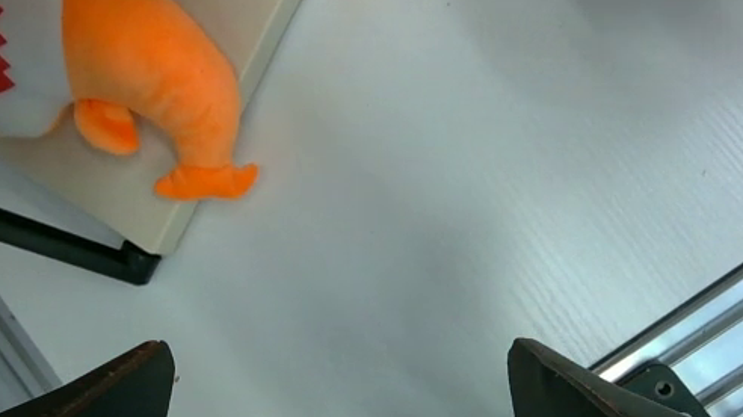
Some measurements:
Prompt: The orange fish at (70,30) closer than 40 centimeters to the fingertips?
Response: Yes.

